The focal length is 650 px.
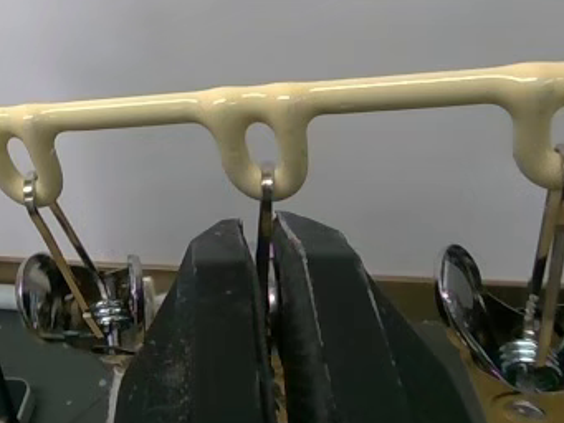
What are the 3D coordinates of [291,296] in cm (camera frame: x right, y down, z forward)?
(0.1, 1.1, 8.4)

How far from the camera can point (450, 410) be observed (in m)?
0.070

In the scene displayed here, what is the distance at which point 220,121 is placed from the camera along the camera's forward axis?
0.119m

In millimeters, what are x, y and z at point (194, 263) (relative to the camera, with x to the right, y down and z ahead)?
(-11, 7, 83)

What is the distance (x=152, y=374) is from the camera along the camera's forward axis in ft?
0.224

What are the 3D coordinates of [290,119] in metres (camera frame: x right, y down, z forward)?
(0.001, -0.017, 0.119)

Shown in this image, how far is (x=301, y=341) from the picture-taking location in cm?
7.6

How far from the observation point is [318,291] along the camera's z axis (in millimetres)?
78

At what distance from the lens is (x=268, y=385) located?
6.6 centimetres

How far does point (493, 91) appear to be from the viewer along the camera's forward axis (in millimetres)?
118

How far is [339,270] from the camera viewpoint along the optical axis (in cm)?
8.2

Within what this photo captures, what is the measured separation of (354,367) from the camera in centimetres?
6.8
